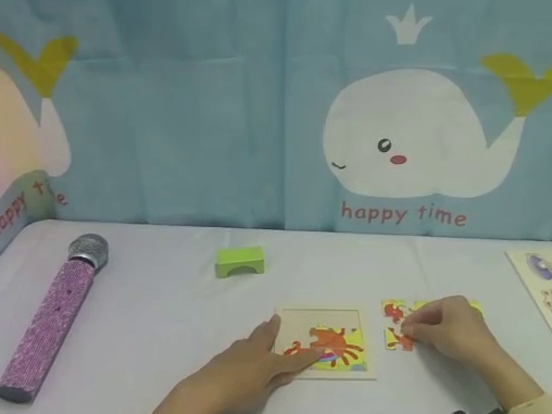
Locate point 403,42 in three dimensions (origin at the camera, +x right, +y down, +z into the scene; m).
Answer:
(0.148, -0.211, 0.567)

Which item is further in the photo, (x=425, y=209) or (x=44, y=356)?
(x=425, y=209)

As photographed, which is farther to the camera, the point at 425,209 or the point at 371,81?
the point at 425,209

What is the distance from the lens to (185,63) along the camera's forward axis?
1.962ft

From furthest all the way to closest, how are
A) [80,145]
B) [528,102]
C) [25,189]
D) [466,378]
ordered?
[25,189] → [80,145] → [528,102] → [466,378]

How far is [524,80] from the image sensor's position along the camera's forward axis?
57.9cm

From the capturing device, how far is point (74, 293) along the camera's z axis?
61.7 centimetres

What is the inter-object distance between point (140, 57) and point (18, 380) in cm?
40.5

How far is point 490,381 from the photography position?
47.5 centimetres

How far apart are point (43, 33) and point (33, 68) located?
0.171ft

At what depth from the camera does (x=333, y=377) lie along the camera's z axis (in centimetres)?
55.1

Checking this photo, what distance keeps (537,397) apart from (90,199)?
609mm

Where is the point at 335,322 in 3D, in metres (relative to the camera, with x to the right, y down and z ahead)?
(0.071, 0.152, 0.611)

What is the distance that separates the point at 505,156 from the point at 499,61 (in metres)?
0.149

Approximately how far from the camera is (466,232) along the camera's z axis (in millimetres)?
752

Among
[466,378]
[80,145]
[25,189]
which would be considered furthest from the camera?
[25,189]

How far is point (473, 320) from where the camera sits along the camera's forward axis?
0.534m

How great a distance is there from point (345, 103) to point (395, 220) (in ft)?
0.737

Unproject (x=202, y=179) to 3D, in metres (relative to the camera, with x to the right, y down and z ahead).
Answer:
(-0.103, -0.044, 0.713)

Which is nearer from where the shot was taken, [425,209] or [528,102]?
[528,102]

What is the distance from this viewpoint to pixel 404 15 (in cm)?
54.6

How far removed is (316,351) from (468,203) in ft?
1.063

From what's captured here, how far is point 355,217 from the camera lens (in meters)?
0.742
